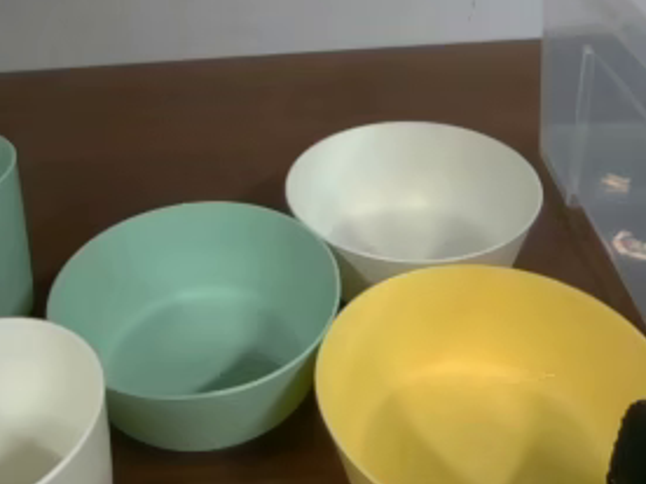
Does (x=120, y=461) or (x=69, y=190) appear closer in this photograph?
(x=120, y=461)

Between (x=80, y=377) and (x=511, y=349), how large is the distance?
0.175m

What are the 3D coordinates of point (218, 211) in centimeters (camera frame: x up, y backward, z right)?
(1.5, -35.3, -4.9)

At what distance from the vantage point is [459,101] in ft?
1.740

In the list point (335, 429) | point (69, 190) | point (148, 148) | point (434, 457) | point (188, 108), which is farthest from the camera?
point (188, 108)

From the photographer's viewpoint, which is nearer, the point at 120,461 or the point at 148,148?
the point at 120,461

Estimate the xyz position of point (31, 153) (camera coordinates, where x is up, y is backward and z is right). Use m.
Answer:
(0.060, -0.496, -0.197)

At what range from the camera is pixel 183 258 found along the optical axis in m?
0.361

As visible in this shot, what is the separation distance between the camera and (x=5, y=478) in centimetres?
26.6

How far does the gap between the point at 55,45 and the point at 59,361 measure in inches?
16.83

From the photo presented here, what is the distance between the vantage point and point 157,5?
58.2 cm

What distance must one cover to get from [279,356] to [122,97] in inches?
11.99

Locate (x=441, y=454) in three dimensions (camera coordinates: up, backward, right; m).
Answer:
(-0.080, -0.299, 0.044)

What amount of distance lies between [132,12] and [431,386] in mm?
407

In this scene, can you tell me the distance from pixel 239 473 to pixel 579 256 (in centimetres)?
20.3

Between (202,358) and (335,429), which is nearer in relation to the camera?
(335,429)

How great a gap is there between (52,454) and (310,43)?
0.424 m

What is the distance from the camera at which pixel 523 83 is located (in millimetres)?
550

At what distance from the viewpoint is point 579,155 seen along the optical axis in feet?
1.289

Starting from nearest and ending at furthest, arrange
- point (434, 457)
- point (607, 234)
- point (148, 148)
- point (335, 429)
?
point (335, 429) < point (434, 457) < point (607, 234) < point (148, 148)

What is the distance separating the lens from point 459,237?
0.405 metres

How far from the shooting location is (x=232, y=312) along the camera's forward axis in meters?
0.362

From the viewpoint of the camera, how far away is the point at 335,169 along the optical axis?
1.319 feet
